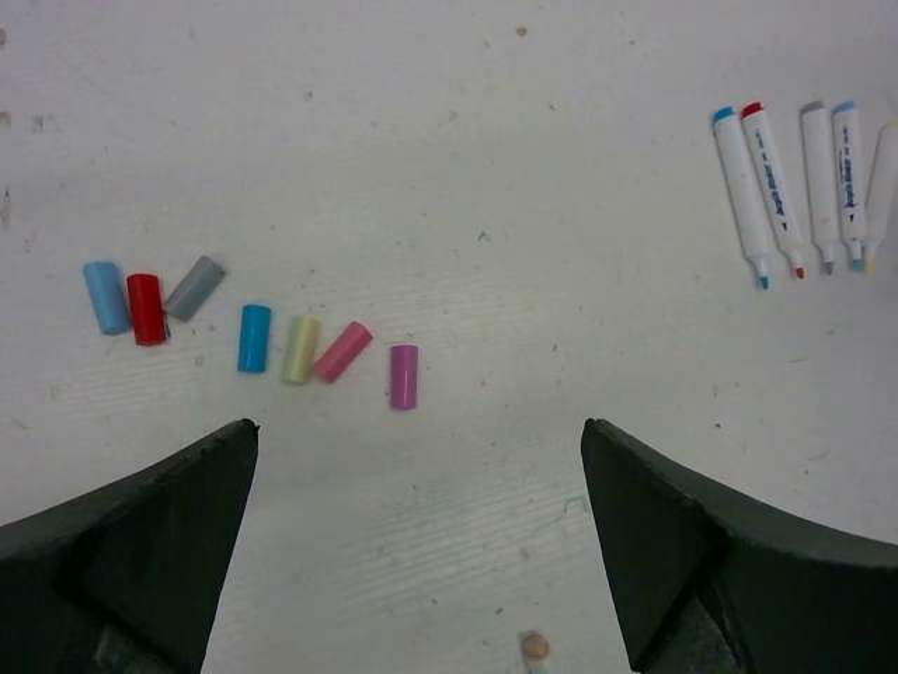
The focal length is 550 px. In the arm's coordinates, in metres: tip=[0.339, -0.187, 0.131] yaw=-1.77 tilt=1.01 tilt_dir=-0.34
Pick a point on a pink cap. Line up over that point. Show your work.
Pink cap: at (357, 337)
Going straight down, the gripper lands at: (383, 428)
Offset right in the picture ≈ -0.014 m
Offset up in the picture ≈ 0.042 m
Picture right, in the arm's axes = (cos(yaw), sin(yaw)) = (cos(-1.77), sin(-1.77)) = (-0.198, -0.980)
Picture up, in the arm's axes = (-sin(yaw), cos(yaw)) = (0.980, -0.198)
Move = offset right × picture right + offset up × picture up = -0.014 × (-0.198, -0.980) + 0.042 × (0.980, -0.198) = (0.044, 0.005) m
New position = tip + move = (0.339, -0.187) + (0.044, 0.005) = (0.383, -0.182) m
Distance to move = √(0.044² + 0.005²) = 0.044 m
Lined up before moving (within 0.02 m)? 0.044 ≥ 0.02, so no
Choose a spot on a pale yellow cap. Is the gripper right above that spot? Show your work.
Pale yellow cap: at (303, 326)
Going straight down, the gripper lands at: (383, 428)
Offset right in the picture ≈ -0.038 m
Offset up in the picture ≈ 0.046 m
Picture right, in the arm's axes = (cos(yaw), sin(yaw)) = (cos(-1.77), sin(-1.77)) = (-0.198, -0.980)
Picture up, in the arm's axes = (-sin(yaw), cos(yaw)) = (0.980, -0.198)
Move = offset right × picture right + offset up × picture up = -0.038 × (-0.198, -0.980) + 0.046 × (0.980, -0.198) = (0.053, 0.028) m
New position = tip + move = (0.339, -0.187) + (0.053, 0.028) = (0.392, -0.159) m
Distance to move = √(0.053² + 0.028²) = 0.060 m
Lined up (within 0.02 m)? 0.060 ≥ 0.02, so no
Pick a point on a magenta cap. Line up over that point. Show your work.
Magenta cap: at (403, 357)
Going straight down, the gripper lands at: (383, 428)
Offset right in the picture ≈ 0.009 m
Offset up in the picture ≈ 0.033 m
Picture right, in the arm's axes = (cos(yaw), sin(yaw)) = (cos(-1.77), sin(-1.77)) = (-0.198, -0.980)
Picture up, in the arm's axes = (-sin(yaw), cos(yaw)) = (0.980, -0.198)
Move = offset right × picture right + offset up × picture up = 0.009 × (-0.198, -0.980) + 0.033 × (0.980, -0.198) = (0.031, -0.015) m
New position = tip + move = (0.339, -0.187) + (0.031, -0.015) = (0.370, -0.202) m
Distance to move = √(0.031² + (-0.015)²) = 0.034 m
Lined up before moving (within 0.02 m)? 0.034 ≥ 0.02, so no
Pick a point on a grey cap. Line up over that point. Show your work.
Grey cap: at (206, 273)
Going straight down, the gripper lands at: (383, 428)
Offset right in the picture ≈ -0.081 m
Offset up in the picture ≈ 0.068 m
Picture right, in the arm's axes = (cos(yaw), sin(yaw)) = (cos(-1.77), sin(-1.77)) = (-0.198, -0.980)
Picture up, in the arm's axes = (-sin(yaw), cos(yaw)) = (0.980, -0.198)
Move = offset right × picture right + offset up × picture up = -0.081 × (-0.198, -0.980) + 0.068 × (0.980, -0.198) = (0.083, 0.066) m
New position = tip + move = (0.339, -0.187) + (0.083, 0.066) = (0.422, -0.121) m
Distance to move = √(0.083² + 0.066²) = 0.106 m
Lined up before moving (within 0.02 m)? 0.106 ≥ 0.02, so no
